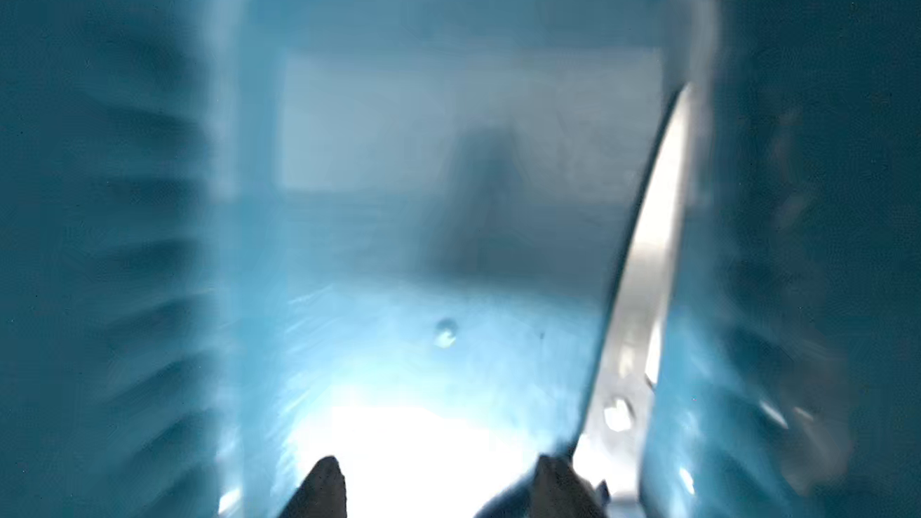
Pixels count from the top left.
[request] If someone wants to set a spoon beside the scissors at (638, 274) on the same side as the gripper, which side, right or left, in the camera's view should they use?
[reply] Left.
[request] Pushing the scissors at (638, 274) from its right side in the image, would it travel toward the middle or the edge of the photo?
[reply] The middle.
